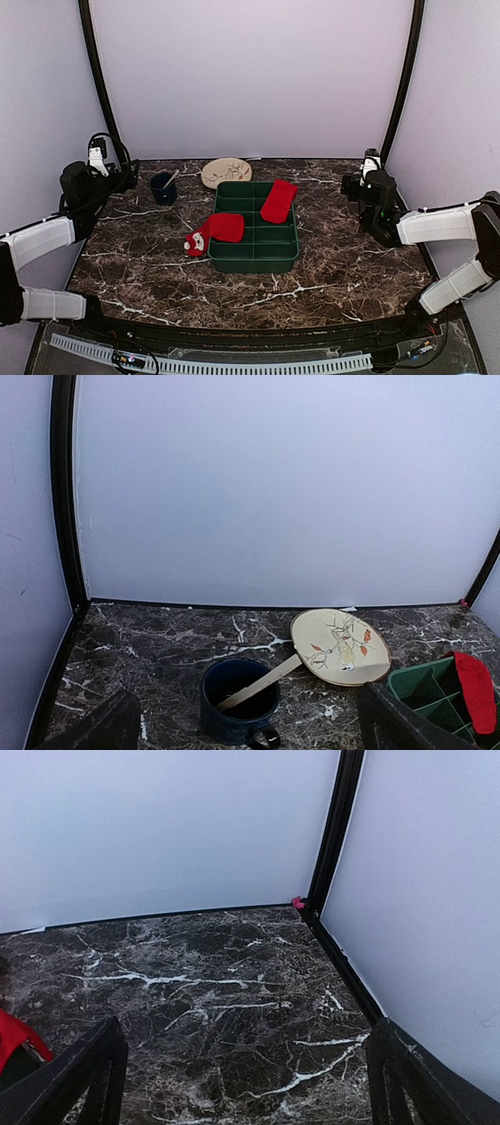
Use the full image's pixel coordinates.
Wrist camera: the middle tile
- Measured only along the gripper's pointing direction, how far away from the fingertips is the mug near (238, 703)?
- 5.5 inches
